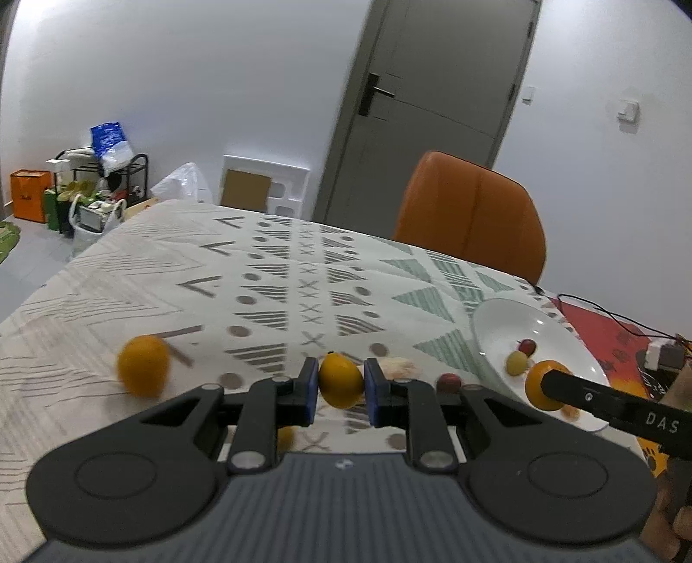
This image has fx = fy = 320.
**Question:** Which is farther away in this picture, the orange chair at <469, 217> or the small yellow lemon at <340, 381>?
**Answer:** orange chair

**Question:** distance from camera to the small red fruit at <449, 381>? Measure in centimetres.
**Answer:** 25.4

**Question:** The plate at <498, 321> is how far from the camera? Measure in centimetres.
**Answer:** 35.3

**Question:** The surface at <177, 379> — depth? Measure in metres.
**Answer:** 0.207

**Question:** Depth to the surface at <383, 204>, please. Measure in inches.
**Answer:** 67.2

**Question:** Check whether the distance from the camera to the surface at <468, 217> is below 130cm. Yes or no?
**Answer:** Yes.

